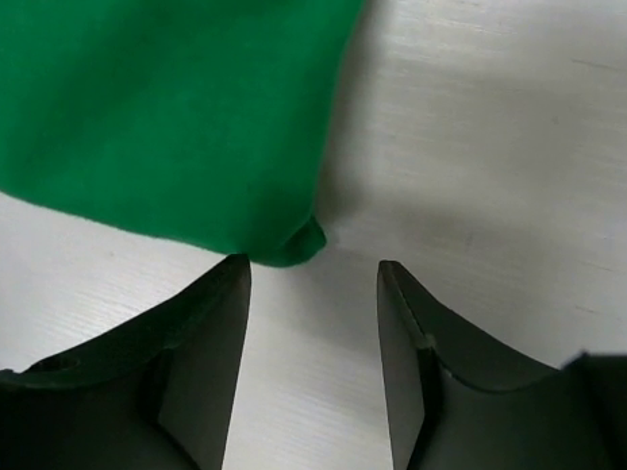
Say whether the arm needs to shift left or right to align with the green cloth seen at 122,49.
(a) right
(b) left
(b) left
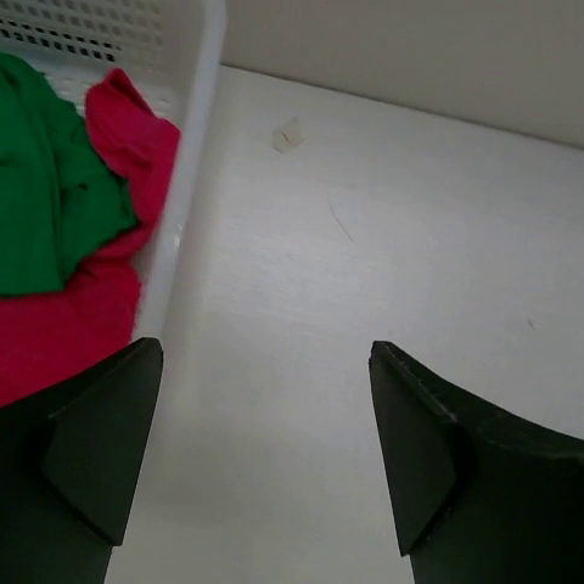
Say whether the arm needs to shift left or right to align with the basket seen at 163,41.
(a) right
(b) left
(b) left
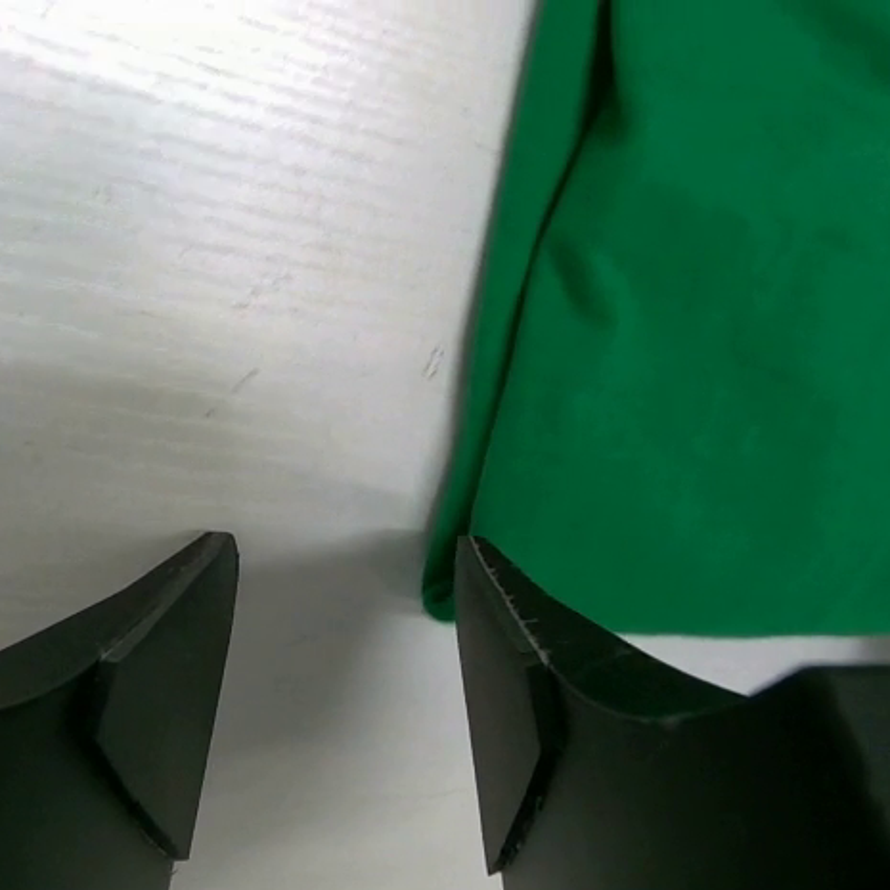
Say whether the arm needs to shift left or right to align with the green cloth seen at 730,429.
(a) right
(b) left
(a) right
